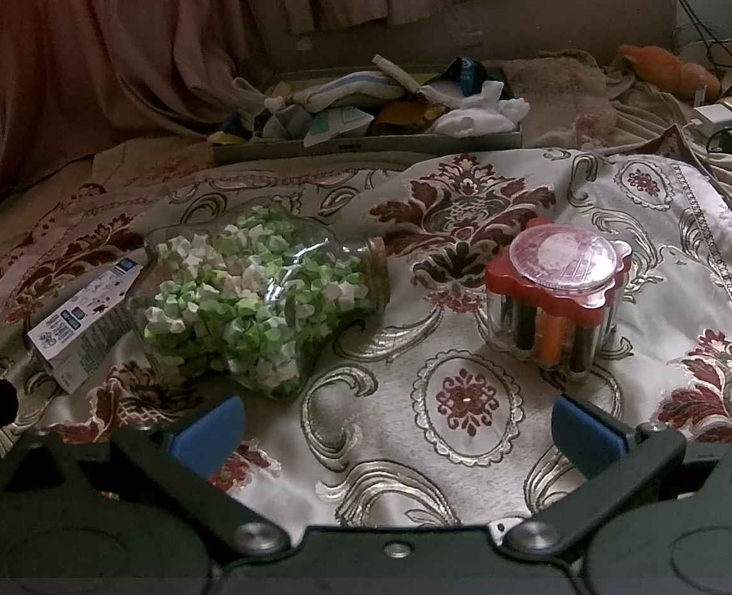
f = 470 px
From where this photo was taken, how far away is the orange soft toy at (666, 68)? (Unit: centimeters) Answer in a sentence. The orange soft toy at (666, 68) sits 62.9 cm from the camera.
Tell me the distance from the viewpoint to the spot at pixel (635, 311). (Unit: centimeters) Answer in a sentence. Seen from the camera, the spot at pixel (635, 311) lies at a depth of 31.5 cm.
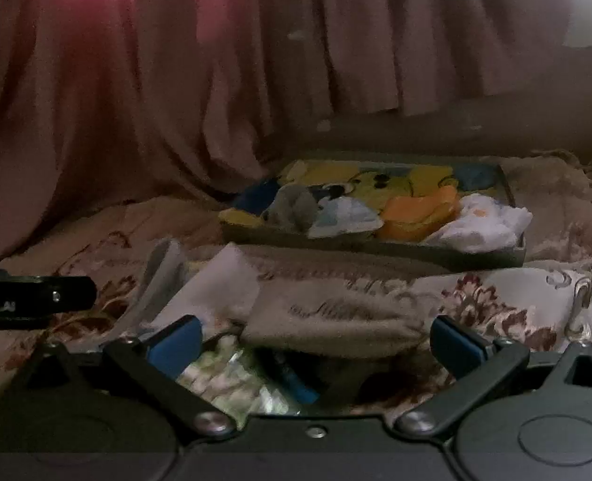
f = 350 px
From where this photo was taken, how far away is the shallow tray at (367, 246)? (Unit: centimeters) Answer in a sentence. The shallow tray at (367, 246) sits 32.9 cm from the camera.
Tell me the distance from the viewpoint to the spot at pixel (332, 432). (Unit: centimeters) Answer in a sentence. Seen from the camera, the spot at pixel (332, 432) lies at a depth of 5.9 cm.
